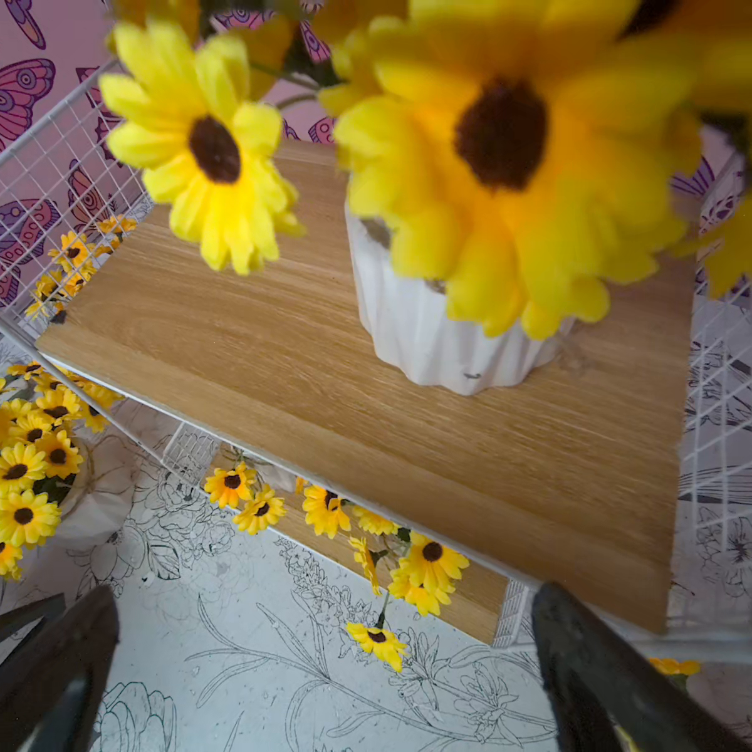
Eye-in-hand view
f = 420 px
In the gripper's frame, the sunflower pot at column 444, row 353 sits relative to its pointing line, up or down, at 2.4 centimeters up.
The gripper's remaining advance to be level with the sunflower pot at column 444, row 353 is 7.7 centimeters.
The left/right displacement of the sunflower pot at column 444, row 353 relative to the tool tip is 4.3 centimeters to the right.
